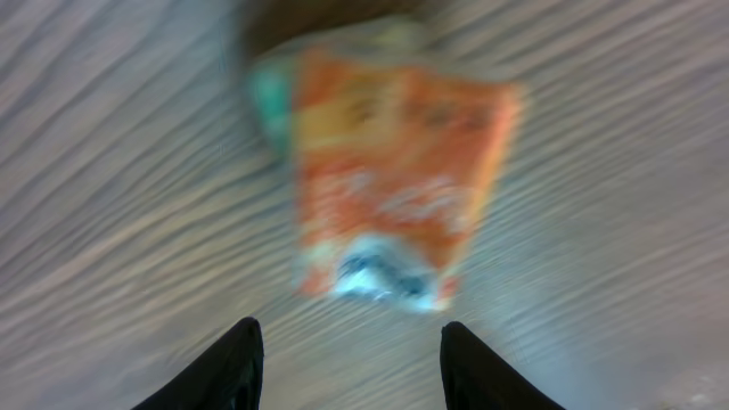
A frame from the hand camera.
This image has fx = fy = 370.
How much more must the gripper move forward for its fingers to be level with the orange packet @ (403, 126)? (Unit: cm) Number only.
=> 1.7
can u tell if the orange packet @ (403, 126) is left or right of gripper
=> right
Relative to the claw's center line in the wrist camera, how far up or down is the orange packet @ (403, 126)? (Unit: cm)
=> up 5.1
